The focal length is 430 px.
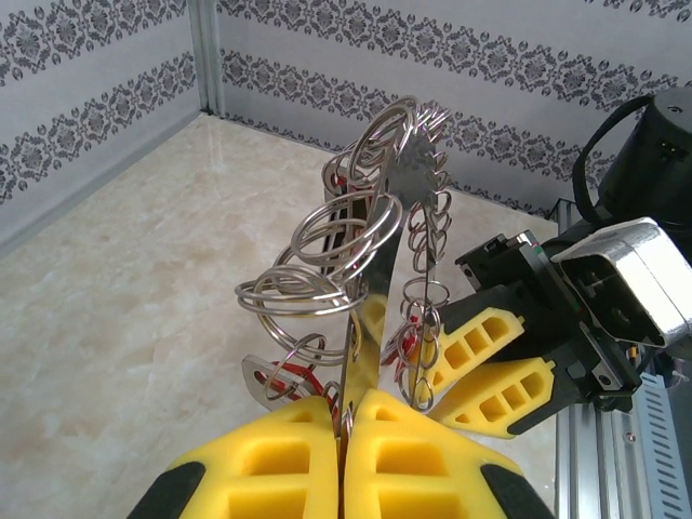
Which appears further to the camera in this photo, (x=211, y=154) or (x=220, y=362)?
(x=211, y=154)

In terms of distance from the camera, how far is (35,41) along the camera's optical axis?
1.772ft

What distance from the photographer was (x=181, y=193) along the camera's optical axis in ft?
2.22

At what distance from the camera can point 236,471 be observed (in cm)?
6.3

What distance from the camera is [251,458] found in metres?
0.07

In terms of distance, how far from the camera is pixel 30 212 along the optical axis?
604 millimetres

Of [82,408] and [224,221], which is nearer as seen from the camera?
[82,408]

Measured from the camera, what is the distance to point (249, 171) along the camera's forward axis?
734mm

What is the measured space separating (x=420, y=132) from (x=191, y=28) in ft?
2.81

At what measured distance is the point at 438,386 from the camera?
0.20m

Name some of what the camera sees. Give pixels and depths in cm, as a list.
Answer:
- plate [395,216]: 8.6 cm

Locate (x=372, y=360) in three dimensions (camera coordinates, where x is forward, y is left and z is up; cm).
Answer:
(8.8, -0.7, -2.0)

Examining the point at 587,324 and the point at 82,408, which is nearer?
the point at 587,324

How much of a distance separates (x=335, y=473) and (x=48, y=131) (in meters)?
0.71

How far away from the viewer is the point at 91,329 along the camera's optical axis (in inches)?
19.20

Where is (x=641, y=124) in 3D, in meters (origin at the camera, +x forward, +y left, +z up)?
(0.216, -0.156, 0.071)

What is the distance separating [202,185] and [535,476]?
23.83 inches

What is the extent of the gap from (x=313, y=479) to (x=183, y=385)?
1.433ft
